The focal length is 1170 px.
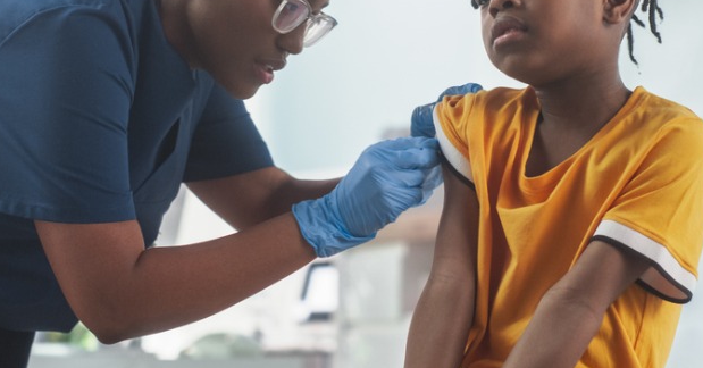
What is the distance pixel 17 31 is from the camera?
1.11 meters

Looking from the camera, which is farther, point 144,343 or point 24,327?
point 144,343

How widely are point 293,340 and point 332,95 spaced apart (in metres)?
1.42

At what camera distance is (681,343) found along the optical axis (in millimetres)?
1715

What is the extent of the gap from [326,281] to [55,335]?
1.72 m

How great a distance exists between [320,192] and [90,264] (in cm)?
48

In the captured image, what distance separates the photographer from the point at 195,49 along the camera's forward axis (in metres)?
1.26

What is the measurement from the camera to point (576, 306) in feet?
3.40

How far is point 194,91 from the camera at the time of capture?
4.30 feet

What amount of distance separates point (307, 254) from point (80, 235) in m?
0.24

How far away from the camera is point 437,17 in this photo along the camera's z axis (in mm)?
5290

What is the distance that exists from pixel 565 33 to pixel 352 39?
439 cm

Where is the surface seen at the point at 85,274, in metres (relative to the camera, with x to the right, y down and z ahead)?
(-0.25, 0.08, 1.07)

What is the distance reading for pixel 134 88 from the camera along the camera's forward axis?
3.96ft

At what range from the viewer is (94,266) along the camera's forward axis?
3.52 ft

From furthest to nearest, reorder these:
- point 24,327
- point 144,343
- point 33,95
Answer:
point 144,343 > point 24,327 > point 33,95

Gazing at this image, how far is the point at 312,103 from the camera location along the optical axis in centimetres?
556

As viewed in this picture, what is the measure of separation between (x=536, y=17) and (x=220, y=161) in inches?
19.9

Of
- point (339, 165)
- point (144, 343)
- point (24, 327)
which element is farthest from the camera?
point (339, 165)

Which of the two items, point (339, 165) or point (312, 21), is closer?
point (312, 21)

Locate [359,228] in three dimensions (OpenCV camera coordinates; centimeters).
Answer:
(1, 5, 124)

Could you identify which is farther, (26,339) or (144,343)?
(144,343)

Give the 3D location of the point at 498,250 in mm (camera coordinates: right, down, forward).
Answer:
(148, 67, 1189)
